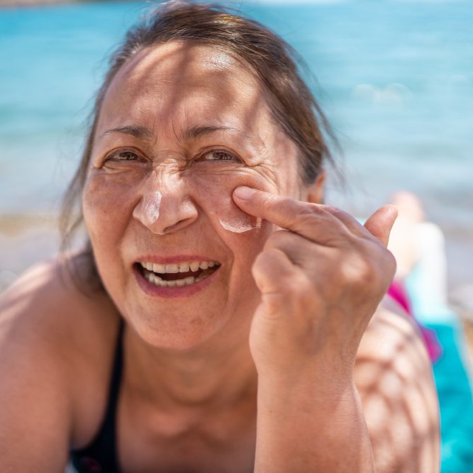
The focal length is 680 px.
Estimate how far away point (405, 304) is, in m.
0.76
